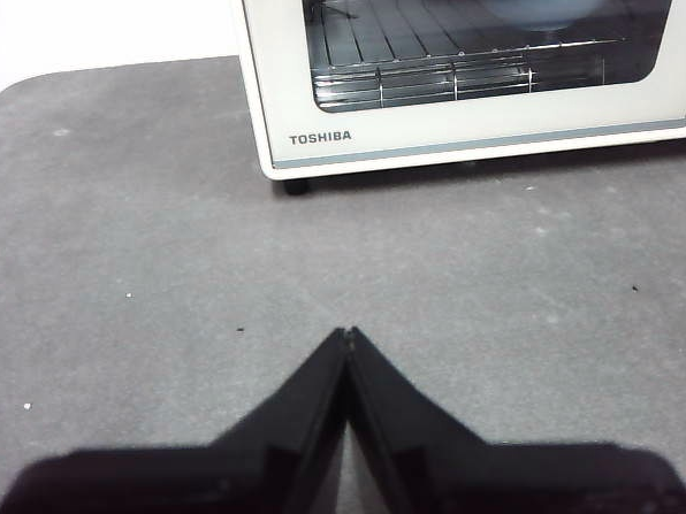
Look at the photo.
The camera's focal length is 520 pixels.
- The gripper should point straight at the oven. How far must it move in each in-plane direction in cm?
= right: 2.1, up: 5.9
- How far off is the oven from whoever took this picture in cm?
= 32.5
